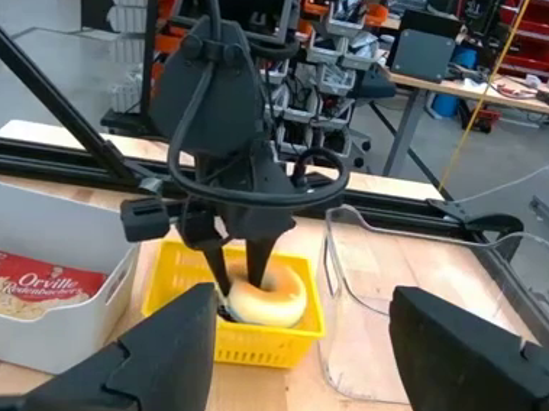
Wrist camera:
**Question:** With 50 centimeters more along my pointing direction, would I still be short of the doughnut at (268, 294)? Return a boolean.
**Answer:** false

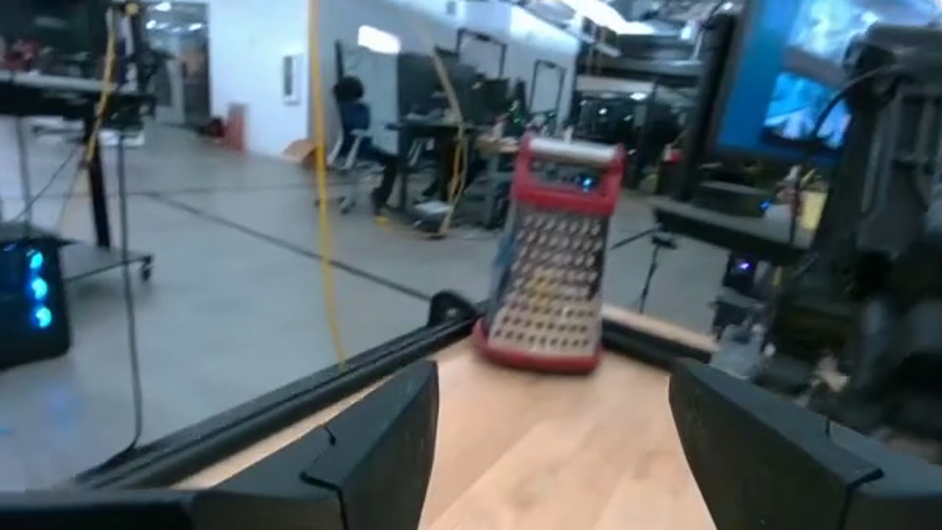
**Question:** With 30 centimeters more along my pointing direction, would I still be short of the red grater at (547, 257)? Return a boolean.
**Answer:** true

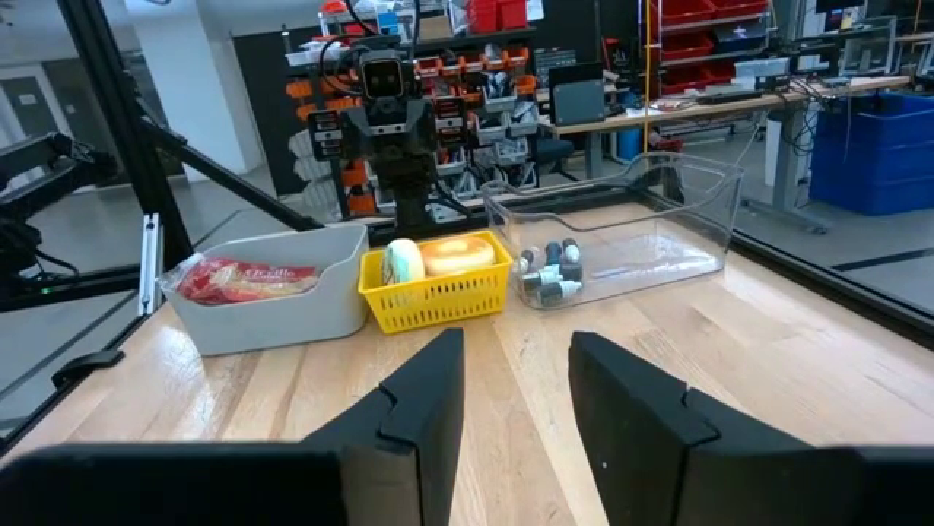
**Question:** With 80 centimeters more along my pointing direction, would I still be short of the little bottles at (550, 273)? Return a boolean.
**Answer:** false

